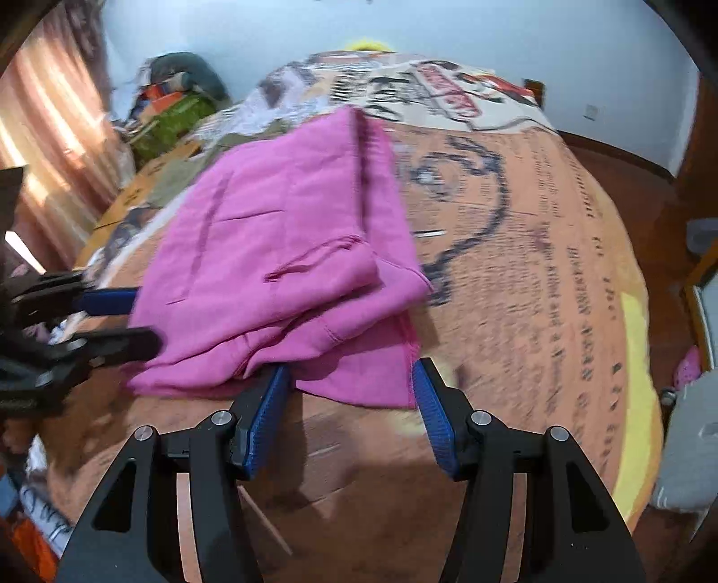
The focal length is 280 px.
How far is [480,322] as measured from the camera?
14.7 centimetres

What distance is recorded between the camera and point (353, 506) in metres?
0.083

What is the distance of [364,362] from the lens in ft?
0.378

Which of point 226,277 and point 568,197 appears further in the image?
point 568,197

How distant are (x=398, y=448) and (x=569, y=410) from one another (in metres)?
0.098

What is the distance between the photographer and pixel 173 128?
3.581ft

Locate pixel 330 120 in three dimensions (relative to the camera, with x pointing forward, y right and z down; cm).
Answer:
(17.1, -1.5, -12.8)

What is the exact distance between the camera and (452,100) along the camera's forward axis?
327mm

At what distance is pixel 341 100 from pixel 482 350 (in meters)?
0.542

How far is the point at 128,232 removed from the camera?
0.376 m

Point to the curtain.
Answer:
(50, 148)

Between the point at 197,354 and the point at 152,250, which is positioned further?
the point at 152,250

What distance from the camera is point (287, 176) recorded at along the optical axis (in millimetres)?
160

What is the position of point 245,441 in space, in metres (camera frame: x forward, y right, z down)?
(0.066, -0.029, 0.040)

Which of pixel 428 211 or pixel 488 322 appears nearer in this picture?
pixel 488 322

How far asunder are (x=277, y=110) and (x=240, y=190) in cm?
52.8

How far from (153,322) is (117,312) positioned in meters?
0.046

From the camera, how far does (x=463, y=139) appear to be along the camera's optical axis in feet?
0.812
